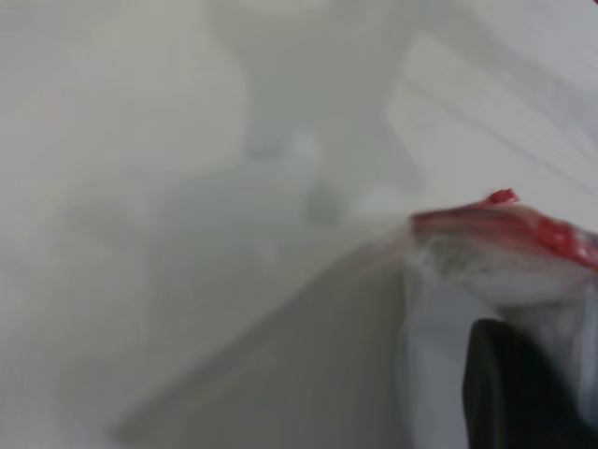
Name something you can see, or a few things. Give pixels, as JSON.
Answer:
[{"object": "red strip", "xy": [509, 224]}]

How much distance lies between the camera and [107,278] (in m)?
0.22

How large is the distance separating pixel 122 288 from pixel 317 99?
162 millimetres

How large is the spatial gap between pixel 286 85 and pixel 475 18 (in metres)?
0.22

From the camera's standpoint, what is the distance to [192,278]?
0.24 meters

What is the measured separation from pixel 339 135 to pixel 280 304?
11.4 centimetres

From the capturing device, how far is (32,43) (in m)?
0.26

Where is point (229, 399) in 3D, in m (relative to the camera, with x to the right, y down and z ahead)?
(-0.029, 0.065, 0.221)

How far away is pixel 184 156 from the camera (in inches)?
10.44

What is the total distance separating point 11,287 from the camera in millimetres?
201

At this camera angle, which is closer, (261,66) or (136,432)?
(136,432)

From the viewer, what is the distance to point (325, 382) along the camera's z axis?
24.5 centimetres

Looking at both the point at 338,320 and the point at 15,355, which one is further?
the point at 338,320

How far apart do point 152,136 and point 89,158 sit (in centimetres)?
3.2

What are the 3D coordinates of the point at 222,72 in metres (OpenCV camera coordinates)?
(-0.044, -0.084, 0.303)

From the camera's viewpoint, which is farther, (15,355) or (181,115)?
(181,115)

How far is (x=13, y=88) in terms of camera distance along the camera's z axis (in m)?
0.24

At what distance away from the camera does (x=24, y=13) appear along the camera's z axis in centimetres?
26.1
